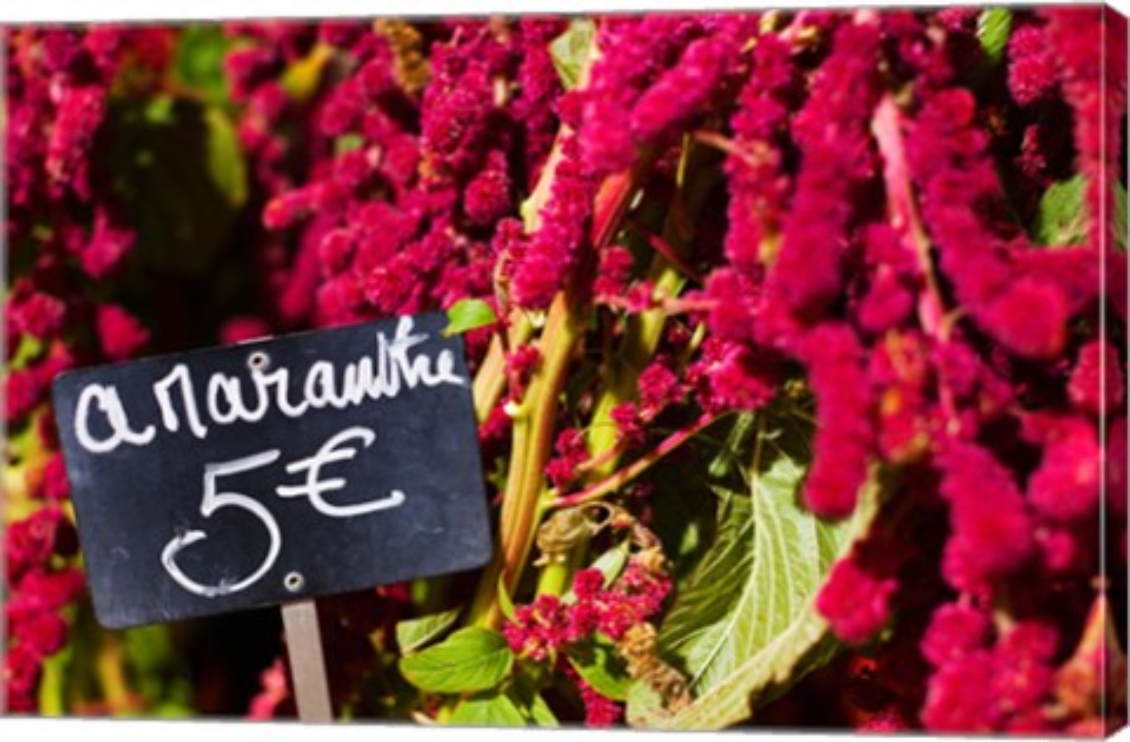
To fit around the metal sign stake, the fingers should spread 0.3 inches.
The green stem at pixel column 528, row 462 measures 0.3 inches across.
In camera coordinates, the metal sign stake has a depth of 25.3 inches.
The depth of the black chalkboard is 25.0 inches.
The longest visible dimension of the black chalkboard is 4.0 inches.
